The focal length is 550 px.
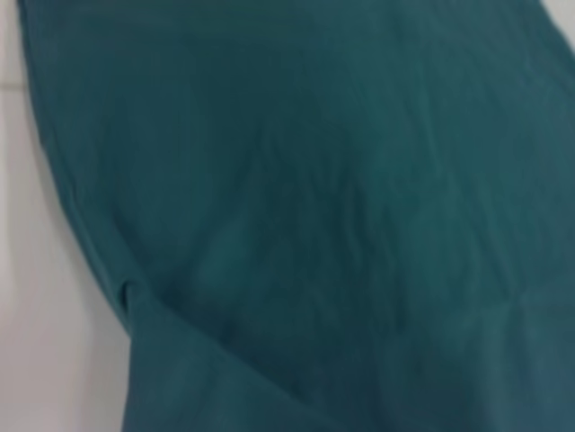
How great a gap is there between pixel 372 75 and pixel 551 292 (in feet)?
0.65

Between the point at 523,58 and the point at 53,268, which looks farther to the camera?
the point at 523,58

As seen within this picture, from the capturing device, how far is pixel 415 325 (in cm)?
31.2

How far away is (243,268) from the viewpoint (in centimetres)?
28.1

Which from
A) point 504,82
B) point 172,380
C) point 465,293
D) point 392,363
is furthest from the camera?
point 504,82

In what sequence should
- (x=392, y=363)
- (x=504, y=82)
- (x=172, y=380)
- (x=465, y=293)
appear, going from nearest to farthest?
(x=172, y=380) → (x=392, y=363) → (x=465, y=293) → (x=504, y=82)

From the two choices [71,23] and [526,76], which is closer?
[71,23]

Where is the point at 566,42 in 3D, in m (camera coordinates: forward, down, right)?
(0.561, -0.180, 0.290)

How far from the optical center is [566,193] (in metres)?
0.44

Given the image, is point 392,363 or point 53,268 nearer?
point 53,268

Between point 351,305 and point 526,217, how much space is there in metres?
0.18

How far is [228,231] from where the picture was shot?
0.948ft

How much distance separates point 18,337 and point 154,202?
8.9cm

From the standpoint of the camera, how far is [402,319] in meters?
0.31

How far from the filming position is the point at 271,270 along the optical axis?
288 millimetres

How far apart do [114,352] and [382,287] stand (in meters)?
0.15

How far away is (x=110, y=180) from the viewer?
0.28 m

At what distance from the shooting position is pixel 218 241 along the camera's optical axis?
283 millimetres

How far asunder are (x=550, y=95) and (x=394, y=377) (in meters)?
0.34

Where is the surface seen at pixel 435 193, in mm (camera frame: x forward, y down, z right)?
(375, -18, 105)

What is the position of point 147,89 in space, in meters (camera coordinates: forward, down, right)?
(0.313, -0.074, -0.076)

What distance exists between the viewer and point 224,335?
0.26 metres

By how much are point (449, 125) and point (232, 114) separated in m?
0.18
